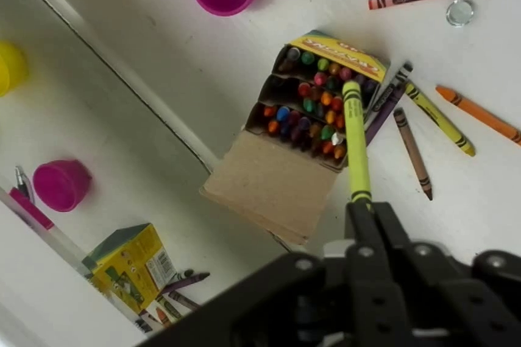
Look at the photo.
Suppose someone exchanges the positions of the yellow crayon located at [413, 92] and the magenta cup located at [61, 175]; where would the magenta cup located at [61, 175] sit relative to the yellow crayon located at [413, 92] in the photo, right or left?
right
Suppose the magenta cup located at [61, 175] is dragged straight away from the yellow crayon located at [413, 92]. Which way does it move in the camera's view, left or right?
left
In a y-up frame laid over the photo, is the y component of the offset vector from the yellow crayon located at [413, 92] toward the magenta cup located at [61, 175] positive or negative?
negative
